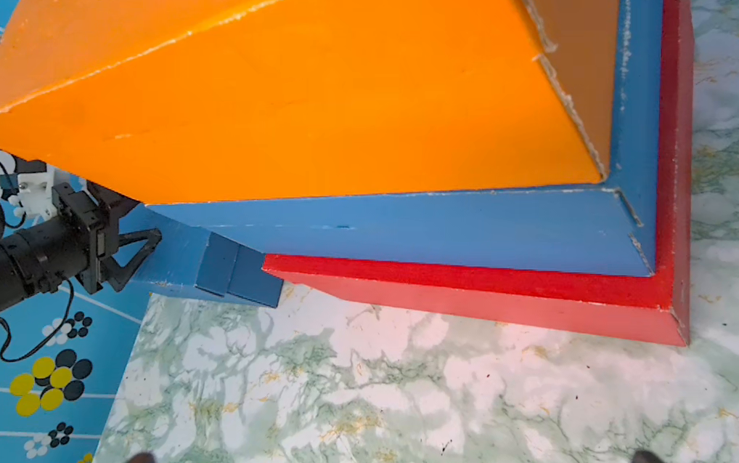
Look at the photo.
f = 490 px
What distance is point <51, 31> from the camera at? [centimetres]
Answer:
22.7 cm
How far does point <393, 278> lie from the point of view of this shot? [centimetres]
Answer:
35.4 cm
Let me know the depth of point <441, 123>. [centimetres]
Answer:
15.3 cm
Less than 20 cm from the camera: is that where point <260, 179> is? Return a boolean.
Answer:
false
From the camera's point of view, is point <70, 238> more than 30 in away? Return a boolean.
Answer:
false
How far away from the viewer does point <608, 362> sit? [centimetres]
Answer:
36.7 cm
